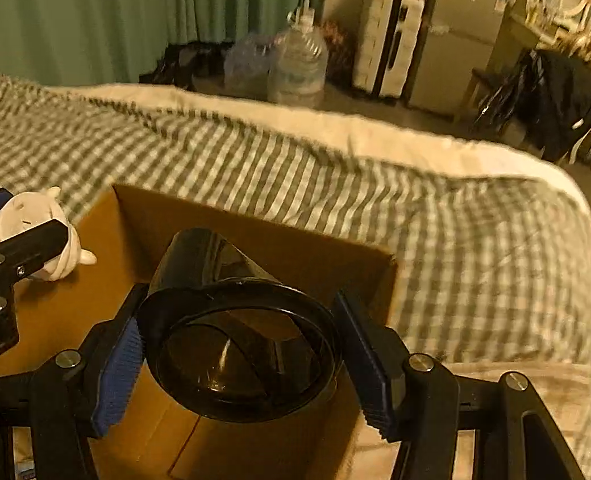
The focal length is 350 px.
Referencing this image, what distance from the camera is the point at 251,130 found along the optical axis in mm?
449

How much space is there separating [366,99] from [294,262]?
5.694 feet

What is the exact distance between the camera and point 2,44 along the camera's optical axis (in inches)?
24.38

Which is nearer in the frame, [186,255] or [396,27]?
[186,255]

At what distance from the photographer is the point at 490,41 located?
1.404m

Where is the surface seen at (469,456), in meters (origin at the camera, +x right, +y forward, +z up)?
(0.132, 0.197, -0.160)

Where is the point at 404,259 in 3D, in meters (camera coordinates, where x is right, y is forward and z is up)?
(0.099, 0.309, -0.019)

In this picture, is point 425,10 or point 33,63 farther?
point 425,10

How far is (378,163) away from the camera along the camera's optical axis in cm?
42.0

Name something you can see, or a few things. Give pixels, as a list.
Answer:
- black glossy funnel-like cup [240, 348]

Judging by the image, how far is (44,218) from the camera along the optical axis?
0.146 metres

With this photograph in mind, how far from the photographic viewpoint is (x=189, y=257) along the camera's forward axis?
11.2 cm

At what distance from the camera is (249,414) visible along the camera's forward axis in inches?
4.38

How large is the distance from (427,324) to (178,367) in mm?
225

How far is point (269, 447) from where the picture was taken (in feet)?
0.760

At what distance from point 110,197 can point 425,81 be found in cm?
180.5

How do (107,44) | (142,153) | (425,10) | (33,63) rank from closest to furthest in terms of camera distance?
(142,153)
(33,63)
(107,44)
(425,10)

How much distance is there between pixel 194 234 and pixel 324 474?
14.3 cm
